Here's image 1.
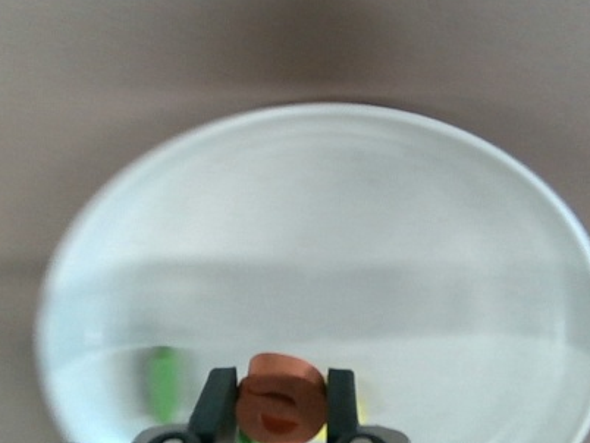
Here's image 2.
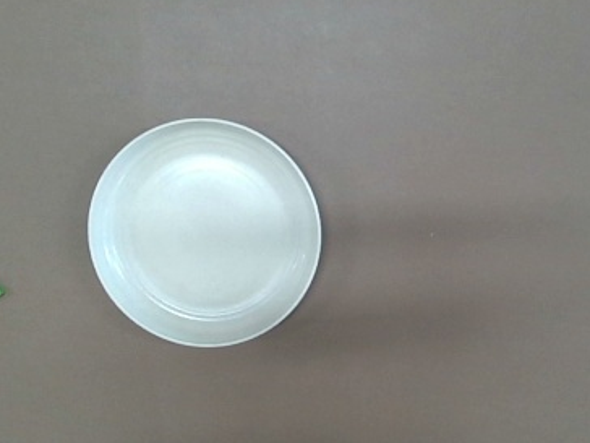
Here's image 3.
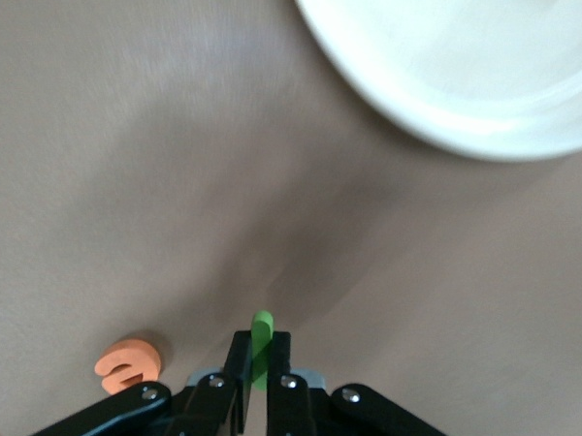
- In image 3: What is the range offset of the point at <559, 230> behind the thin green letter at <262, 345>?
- 34 mm
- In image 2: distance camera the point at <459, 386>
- 574 mm
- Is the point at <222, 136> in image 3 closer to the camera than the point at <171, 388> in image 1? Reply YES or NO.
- YES
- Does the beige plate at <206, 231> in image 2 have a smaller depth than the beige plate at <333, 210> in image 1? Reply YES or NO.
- NO
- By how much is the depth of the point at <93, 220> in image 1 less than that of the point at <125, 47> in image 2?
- 354 mm
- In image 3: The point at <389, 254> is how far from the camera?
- 176 mm
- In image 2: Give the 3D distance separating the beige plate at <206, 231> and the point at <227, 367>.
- 130 mm
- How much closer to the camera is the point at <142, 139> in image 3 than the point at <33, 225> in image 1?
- 61 mm
